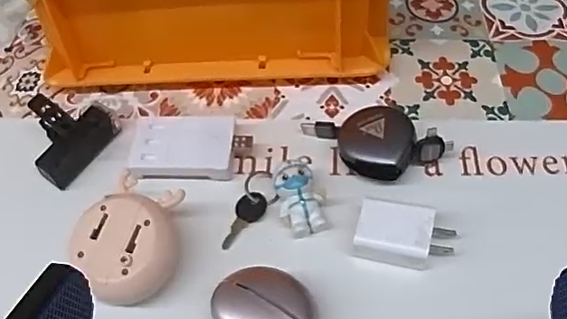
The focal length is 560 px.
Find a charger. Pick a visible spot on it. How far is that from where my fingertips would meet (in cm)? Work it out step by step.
Where the fingertips would meet: at (326, 263), depth ≈ 12.9 cm
Charger: at (400, 233), depth ≈ 32.8 cm
Forward = object depth - fingertip depth = 32.8 - 12.9 = 19.9 cm
Right of the fingertips ≈ 4.6 cm
Down from the fingertips ≈ 3.8 cm
Straight-line distance = √(forward² + right² + down²) = √(19.9² + 4.6² + 3.8²) = 20.8 cm
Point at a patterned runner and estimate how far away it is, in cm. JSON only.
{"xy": [540, 39], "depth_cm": 47.5}
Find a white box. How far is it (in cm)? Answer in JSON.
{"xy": [183, 149], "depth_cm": 38.3}
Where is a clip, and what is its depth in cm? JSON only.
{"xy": [70, 143], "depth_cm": 37.9}
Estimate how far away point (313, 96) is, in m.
0.436
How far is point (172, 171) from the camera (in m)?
0.376
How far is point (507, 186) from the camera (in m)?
0.375
